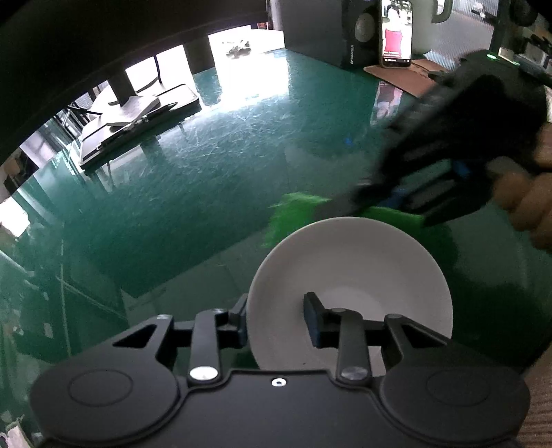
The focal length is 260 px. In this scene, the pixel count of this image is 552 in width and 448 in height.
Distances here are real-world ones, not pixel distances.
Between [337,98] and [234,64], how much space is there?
0.270 metres

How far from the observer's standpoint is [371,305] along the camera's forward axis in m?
0.144

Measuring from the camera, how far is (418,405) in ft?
0.148

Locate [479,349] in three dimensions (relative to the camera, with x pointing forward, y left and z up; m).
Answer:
(0.149, -0.163, -0.091)

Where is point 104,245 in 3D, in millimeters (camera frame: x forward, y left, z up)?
(233, 193, -8)

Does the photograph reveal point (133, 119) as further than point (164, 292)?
Yes

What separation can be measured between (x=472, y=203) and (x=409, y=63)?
1.464 feet

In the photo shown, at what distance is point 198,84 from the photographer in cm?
41.6

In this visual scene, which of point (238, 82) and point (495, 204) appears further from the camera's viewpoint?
point (238, 82)

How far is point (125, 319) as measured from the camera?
0.189 m

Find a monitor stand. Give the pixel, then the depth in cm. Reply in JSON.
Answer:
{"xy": [137, 114], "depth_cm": 34.5}

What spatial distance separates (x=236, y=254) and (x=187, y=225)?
61 mm

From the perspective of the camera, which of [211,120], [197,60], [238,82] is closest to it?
[211,120]

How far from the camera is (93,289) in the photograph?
20.6 centimetres

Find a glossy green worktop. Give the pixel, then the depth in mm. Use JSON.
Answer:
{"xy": [214, 165], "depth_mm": 276}

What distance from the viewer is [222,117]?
332 mm

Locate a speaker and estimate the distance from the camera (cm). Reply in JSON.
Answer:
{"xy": [358, 34], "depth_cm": 35.3}

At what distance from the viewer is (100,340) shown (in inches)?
7.04

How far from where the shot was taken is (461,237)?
20.3 cm

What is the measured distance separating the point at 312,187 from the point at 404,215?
0.105 metres
